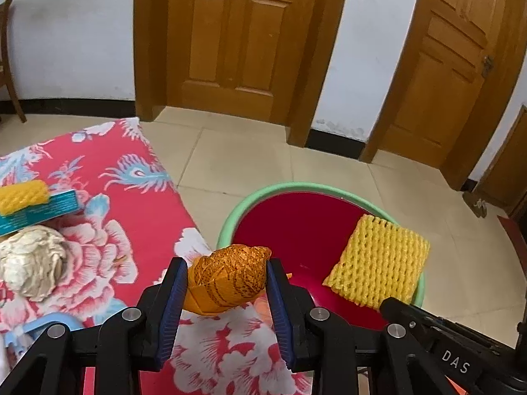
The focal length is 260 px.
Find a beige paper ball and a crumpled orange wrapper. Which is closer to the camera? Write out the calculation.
Beige paper ball: pixel (32, 263), depth ≈ 15.4 cm
Crumpled orange wrapper: pixel (229, 278), depth ≈ 12.0 cm
Depths: 12.0 < 15.4
Answer: crumpled orange wrapper
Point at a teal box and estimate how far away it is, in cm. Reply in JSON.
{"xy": [37, 213], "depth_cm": 18.1}
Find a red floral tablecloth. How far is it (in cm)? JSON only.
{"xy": [134, 213], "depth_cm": 25.2}
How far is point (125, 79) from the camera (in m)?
1.27
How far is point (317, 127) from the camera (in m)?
1.32
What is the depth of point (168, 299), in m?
0.08
